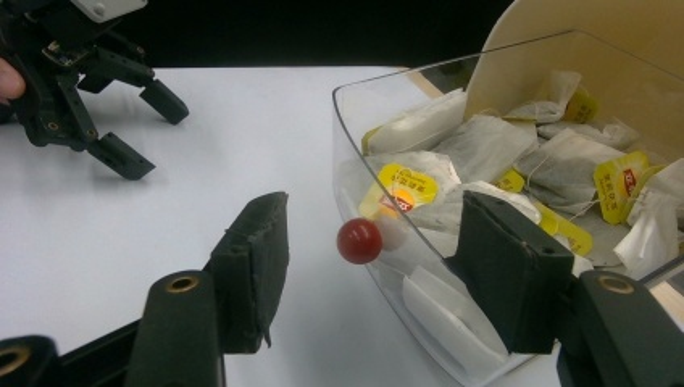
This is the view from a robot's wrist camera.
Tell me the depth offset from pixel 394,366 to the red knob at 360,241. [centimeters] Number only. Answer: -9.9
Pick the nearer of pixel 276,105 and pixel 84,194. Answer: pixel 84,194
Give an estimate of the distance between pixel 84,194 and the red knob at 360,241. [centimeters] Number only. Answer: 24.3
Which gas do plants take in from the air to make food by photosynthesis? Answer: Plants take in carbon dioxide.
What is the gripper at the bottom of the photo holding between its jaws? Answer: Nothing, its jaws are open
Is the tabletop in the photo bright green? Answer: No, it's white
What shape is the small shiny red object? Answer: It is round, like a ball.
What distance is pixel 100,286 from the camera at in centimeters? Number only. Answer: 21.2
